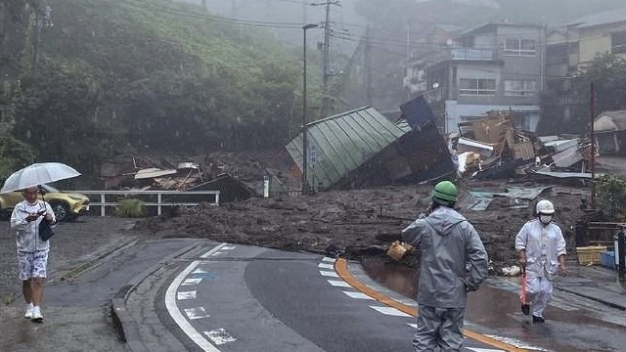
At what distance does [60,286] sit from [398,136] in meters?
30.2

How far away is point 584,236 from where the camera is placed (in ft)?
55.2

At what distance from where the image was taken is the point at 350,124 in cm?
4126

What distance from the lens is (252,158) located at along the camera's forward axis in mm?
45703

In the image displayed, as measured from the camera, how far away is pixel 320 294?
1114 cm

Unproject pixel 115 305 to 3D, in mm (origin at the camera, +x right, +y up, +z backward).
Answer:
(-2462, -1620, -9386)

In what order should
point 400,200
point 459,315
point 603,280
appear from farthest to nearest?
point 400,200 > point 603,280 > point 459,315

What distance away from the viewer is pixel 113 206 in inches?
1199

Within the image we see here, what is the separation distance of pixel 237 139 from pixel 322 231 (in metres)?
29.9

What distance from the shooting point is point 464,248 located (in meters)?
5.91

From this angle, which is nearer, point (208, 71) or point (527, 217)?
point (527, 217)

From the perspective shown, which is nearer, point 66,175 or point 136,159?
point 66,175

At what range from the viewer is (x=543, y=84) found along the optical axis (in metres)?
61.7

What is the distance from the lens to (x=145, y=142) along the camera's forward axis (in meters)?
48.7

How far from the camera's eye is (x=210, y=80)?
166 feet

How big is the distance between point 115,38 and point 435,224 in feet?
188

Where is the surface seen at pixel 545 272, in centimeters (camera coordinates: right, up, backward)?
(300, -125, -961)

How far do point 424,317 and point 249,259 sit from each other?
408 inches

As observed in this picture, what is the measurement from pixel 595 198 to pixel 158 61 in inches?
1628

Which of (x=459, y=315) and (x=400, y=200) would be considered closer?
(x=459, y=315)

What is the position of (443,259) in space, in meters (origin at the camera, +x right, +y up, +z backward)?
(1.02, -0.65, -5.83)

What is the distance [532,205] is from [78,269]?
17.2 metres

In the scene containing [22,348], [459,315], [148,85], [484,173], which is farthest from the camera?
[148,85]
